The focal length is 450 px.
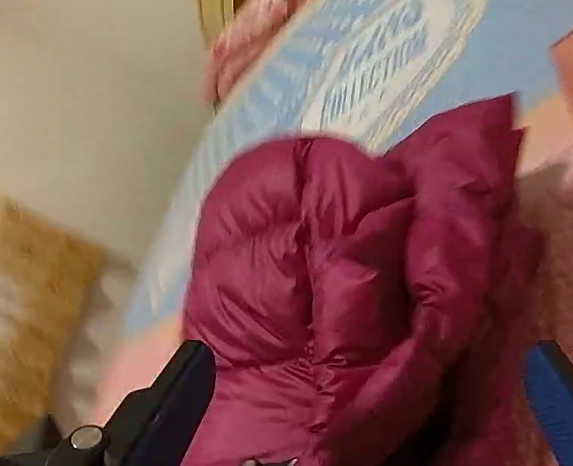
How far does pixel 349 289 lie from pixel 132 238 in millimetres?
2076

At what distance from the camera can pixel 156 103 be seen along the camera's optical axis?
95.70 inches

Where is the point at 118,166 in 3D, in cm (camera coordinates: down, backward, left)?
(-32.9, -215.9, 87.2)

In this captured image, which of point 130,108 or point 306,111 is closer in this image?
point 306,111

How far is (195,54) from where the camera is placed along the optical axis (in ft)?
6.902

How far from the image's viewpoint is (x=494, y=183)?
15.4 cm

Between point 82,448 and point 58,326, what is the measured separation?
195.1 centimetres

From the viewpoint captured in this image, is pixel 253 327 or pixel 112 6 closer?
pixel 253 327

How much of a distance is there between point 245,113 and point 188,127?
5.243 feet

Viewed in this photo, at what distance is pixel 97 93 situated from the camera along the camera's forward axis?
7.234ft

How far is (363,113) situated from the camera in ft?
1.428

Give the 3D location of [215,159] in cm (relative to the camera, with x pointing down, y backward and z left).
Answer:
(-17.4, -105.2, 17.4)

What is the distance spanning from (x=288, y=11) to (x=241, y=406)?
1299 millimetres

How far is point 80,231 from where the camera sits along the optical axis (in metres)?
1.939

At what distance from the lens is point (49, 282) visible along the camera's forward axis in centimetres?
177.2

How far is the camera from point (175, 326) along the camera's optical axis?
0.649 meters

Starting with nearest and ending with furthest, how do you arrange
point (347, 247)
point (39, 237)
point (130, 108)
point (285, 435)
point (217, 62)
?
point (347, 247) → point (285, 435) → point (217, 62) → point (39, 237) → point (130, 108)

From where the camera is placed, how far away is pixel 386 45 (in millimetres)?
477

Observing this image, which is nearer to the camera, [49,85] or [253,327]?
[253,327]

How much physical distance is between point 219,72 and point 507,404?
1526mm

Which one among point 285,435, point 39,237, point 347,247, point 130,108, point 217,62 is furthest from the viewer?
point 130,108

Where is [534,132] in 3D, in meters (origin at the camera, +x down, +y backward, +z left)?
(-0.057, -0.216, -0.137)

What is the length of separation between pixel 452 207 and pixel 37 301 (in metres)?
1.969
